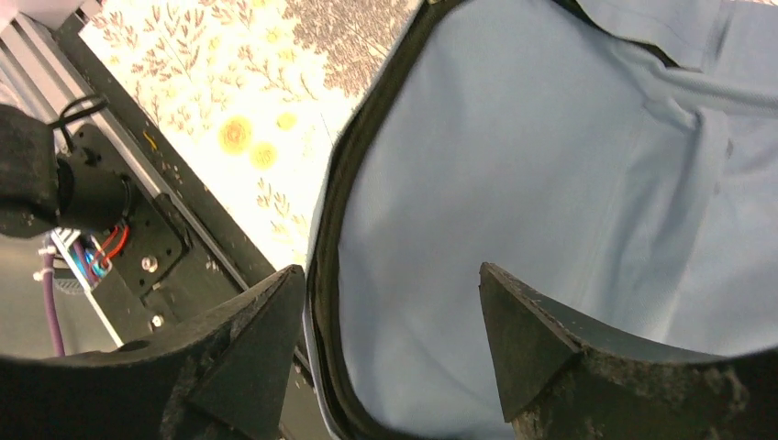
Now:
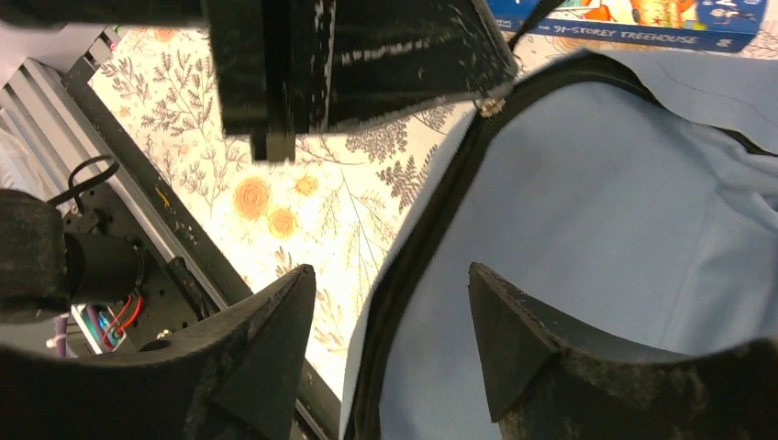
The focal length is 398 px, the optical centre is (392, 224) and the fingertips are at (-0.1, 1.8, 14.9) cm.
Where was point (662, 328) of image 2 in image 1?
[596, 228]
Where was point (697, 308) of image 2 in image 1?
[624, 206]
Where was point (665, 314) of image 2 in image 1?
[599, 215]
